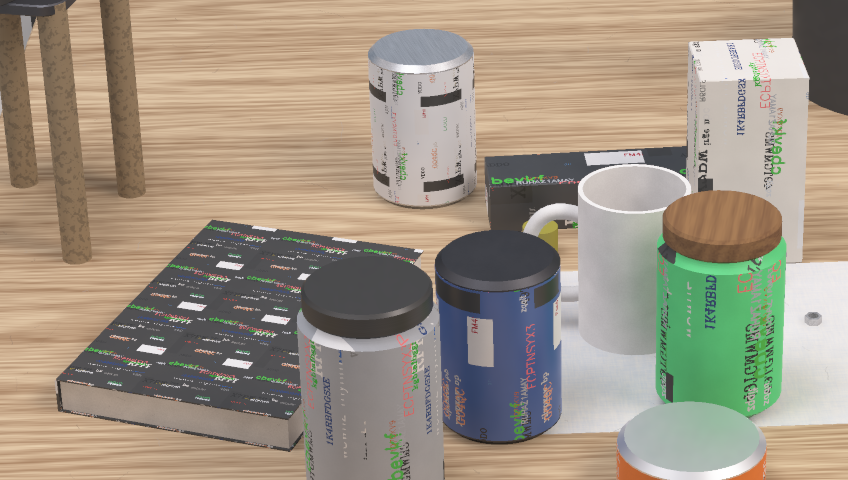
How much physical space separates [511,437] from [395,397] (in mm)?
129

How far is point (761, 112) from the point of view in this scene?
1689 mm

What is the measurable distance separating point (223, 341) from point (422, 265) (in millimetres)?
187

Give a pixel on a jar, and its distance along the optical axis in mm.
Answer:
(720,301), 1517 mm

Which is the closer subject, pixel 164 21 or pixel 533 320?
pixel 533 320

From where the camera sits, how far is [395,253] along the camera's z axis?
5.647 feet

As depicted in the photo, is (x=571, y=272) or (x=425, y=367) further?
(x=571, y=272)

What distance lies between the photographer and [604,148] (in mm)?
1911

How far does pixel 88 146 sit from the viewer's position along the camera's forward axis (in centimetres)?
194.3

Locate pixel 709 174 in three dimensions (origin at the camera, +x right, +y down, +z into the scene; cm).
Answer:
(18.8, -4.3, 170.8)

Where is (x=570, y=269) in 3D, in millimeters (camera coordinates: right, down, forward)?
(98, 20, 1743)

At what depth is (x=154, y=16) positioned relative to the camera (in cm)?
217.0

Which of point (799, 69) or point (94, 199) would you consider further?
point (94, 199)

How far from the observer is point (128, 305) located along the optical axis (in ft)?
5.47

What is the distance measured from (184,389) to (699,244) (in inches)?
12.73

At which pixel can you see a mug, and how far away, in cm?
[617,252], 160.6 cm

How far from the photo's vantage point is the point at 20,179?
1.88 metres

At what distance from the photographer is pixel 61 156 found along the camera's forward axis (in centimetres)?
173.5

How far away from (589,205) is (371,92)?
263 mm
